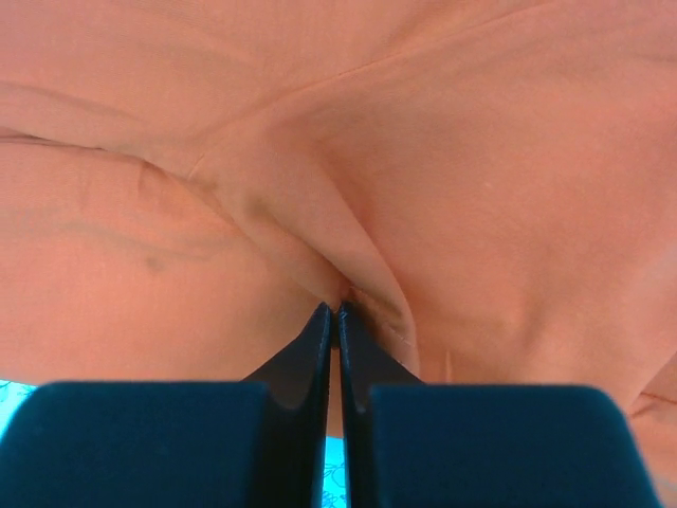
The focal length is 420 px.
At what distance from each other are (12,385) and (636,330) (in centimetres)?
24.0

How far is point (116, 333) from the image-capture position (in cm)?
16.1

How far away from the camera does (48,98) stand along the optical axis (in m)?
0.133

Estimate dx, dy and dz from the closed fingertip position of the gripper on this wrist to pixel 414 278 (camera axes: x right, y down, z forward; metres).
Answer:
(0.026, -0.013, -0.015)

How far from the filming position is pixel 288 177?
12.6 cm

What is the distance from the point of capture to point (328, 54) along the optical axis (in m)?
0.120

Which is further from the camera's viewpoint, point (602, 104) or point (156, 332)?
point (156, 332)

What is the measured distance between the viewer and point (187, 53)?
128mm

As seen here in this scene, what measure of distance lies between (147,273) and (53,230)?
38 mm

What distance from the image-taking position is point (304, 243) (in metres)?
0.135

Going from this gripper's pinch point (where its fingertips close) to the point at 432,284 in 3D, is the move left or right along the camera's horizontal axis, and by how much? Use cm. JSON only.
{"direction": "right", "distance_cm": 3.1}

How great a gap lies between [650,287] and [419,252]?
66 millimetres

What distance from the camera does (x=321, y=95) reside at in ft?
0.399

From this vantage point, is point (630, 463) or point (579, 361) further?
point (579, 361)

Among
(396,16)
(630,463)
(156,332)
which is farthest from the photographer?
(156,332)

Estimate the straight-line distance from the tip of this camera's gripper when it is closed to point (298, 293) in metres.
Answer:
0.015

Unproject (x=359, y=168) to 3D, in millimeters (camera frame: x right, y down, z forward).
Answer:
(6, -28, 130)

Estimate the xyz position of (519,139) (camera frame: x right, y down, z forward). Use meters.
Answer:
(0.053, -0.035, 0.121)

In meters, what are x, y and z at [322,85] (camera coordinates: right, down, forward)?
(-0.005, -0.051, 0.121)

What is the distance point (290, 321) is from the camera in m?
0.153

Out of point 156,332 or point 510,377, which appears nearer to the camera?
point 510,377

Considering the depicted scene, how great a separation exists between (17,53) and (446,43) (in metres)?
0.136

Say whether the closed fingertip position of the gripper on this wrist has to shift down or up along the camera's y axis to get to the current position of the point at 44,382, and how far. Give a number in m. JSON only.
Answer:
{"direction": "down", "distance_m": 0.033}

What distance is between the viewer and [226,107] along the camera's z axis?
0.128m

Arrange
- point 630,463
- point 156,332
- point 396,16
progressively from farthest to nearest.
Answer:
point 156,332 > point 396,16 > point 630,463

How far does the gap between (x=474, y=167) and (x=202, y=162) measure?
3.29 inches

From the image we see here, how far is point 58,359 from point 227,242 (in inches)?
3.44
